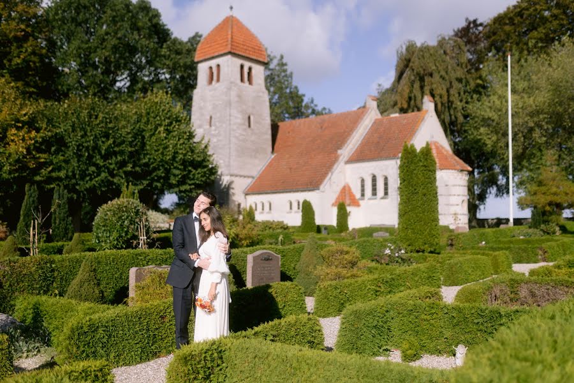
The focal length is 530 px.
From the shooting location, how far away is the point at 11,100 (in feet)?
76.6

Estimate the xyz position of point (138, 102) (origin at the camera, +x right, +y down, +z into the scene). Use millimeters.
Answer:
(-8475, -5085, 30375)

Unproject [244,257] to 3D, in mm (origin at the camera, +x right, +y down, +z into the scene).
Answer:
(-1143, 1780, 14328)

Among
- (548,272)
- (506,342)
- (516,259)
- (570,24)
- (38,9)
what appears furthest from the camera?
(570,24)

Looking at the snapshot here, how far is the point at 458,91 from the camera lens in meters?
38.8

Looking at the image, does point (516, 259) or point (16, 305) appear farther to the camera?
point (516, 259)

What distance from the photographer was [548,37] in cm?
3709

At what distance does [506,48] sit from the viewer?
38562 millimetres

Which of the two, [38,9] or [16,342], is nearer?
[16,342]

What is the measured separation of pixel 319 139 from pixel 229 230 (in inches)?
760

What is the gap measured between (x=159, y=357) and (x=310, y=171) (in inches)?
1067

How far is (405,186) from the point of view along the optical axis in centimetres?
1775

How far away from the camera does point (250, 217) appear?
31547mm

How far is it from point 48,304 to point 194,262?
410cm

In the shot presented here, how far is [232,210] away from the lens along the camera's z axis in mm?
34375

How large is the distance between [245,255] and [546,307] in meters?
10.5

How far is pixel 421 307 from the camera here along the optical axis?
27.6ft

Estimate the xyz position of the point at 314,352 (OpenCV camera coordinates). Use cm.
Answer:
(27, 162, 538)

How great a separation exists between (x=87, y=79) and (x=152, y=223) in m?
15.8

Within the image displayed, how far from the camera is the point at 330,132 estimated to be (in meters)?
37.2

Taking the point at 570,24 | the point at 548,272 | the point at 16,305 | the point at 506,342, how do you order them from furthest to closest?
1. the point at 570,24
2. the point at 548,272
3. the point at 16,305
4. the point at 506,342

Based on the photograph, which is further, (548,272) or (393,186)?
(393,186)

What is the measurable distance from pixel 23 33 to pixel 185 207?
42.8 feet
